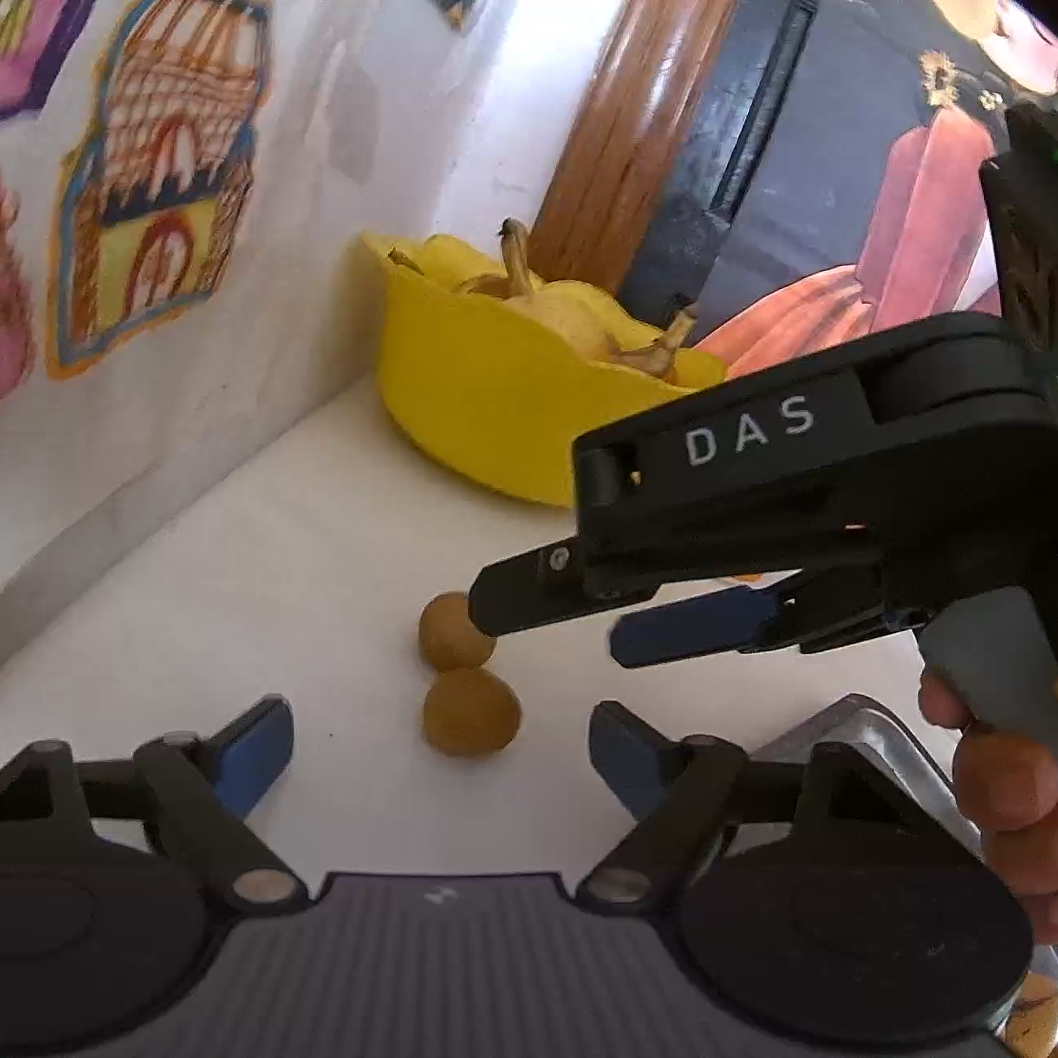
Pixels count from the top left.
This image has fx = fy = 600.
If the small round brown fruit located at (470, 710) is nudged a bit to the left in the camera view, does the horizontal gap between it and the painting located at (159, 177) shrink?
yes
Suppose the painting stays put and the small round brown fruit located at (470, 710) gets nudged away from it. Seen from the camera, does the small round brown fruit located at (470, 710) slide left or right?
right
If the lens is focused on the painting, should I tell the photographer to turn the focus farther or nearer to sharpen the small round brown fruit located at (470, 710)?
farther
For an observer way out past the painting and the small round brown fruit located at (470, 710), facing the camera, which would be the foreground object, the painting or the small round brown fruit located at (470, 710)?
the small round brown fruit
